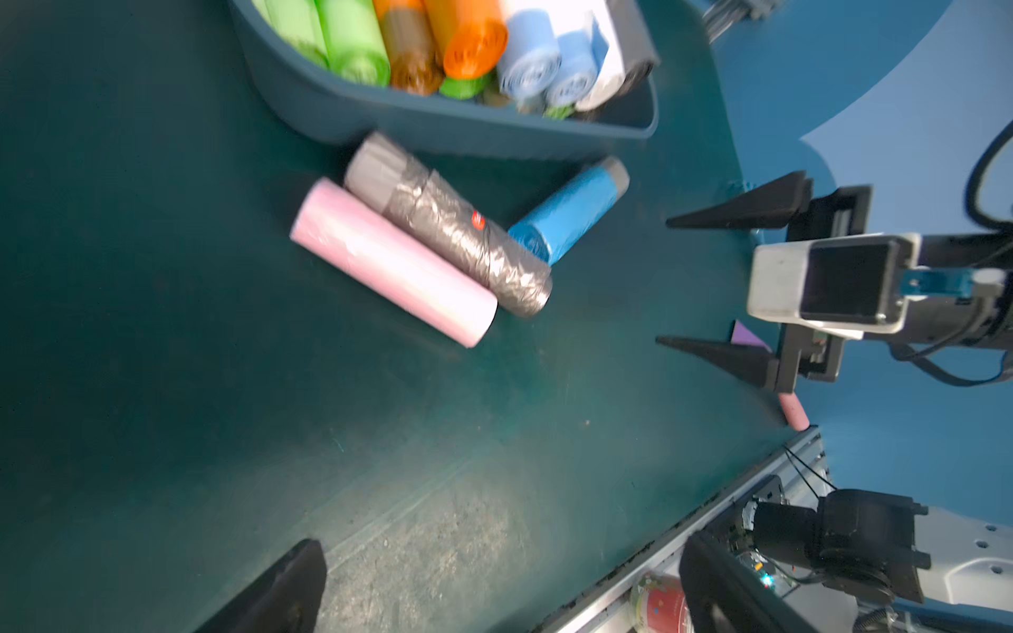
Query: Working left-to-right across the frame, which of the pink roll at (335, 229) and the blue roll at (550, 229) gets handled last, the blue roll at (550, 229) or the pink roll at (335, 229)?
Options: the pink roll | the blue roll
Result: the blue roll
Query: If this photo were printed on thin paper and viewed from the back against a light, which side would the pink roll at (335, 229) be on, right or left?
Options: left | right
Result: right
